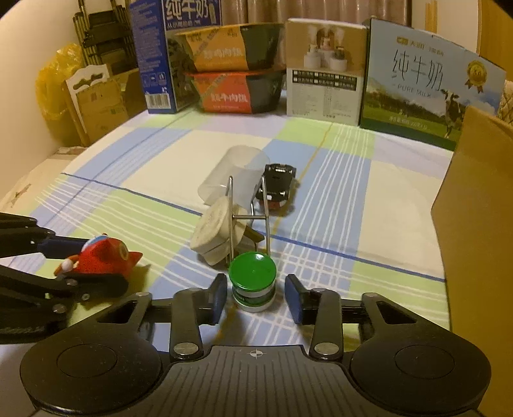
Horizontal move in the image needed to bring the small green-lidded jar to the cardboard box at <163, 61>: left.
the on-screen vertical direction for getting the cardboard box at <163, 61> to the small green-lidded jar is down
Pushing the cardboard box at <163, 61> to the small green-lidded jar moves it, in depth from the camera, closer
